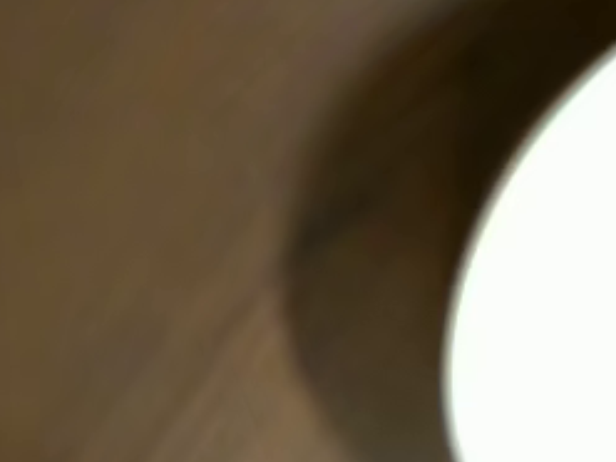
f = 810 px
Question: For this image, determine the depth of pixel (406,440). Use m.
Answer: about 0.282 m

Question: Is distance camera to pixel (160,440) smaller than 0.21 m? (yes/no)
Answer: no

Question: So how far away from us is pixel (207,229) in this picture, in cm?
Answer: about 25.7 cm

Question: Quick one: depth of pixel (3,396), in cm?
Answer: about 27.0 cm

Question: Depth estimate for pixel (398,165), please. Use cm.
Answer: about 25.4 cm

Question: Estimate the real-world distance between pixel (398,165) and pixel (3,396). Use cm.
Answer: about 15.0 cm

